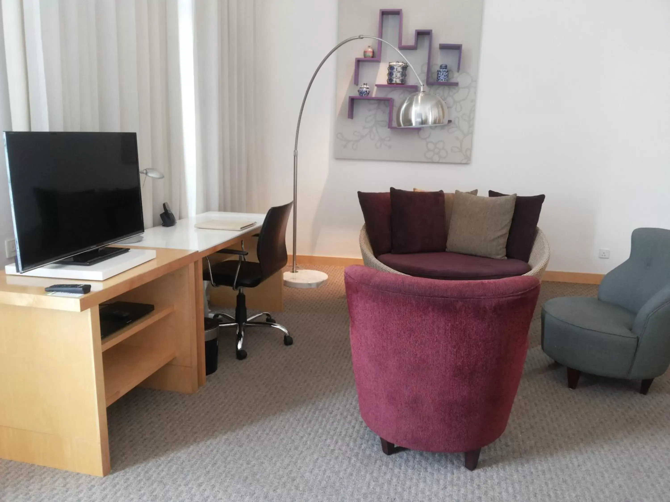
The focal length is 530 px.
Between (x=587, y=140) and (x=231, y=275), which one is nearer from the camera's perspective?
(x=231, y=275)

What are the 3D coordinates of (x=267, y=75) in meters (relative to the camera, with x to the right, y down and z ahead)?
(-0.62, -1.62, 4.85)

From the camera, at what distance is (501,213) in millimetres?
3588

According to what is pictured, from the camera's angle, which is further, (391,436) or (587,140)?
(587,140)

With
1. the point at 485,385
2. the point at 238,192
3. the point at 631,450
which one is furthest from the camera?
the point at 238,192

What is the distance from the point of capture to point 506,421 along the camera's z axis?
2023 mm

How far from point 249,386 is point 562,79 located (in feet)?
12.1

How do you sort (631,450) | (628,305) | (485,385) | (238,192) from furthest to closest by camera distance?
(238,192) → (628,305) → (631,450) → (485,385)

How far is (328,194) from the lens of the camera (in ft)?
16.3

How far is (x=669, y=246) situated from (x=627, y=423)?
1003 mm

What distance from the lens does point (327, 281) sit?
4555 millimetres

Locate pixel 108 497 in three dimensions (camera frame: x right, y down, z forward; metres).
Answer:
(-0.79, 0.86, 1.83)

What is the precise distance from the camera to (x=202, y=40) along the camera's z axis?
148 inches

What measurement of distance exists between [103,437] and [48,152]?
107 centimetres

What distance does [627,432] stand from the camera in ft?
7.64

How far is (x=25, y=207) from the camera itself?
183cm

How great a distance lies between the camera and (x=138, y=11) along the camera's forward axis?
117 inches

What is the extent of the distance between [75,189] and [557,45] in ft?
13.2

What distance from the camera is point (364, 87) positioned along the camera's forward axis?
15.1ft

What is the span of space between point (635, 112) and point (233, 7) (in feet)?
11.3

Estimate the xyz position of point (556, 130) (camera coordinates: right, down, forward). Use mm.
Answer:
(1928, -1054, 4582)

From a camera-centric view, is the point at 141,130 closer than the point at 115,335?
No

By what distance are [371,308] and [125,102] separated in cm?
195
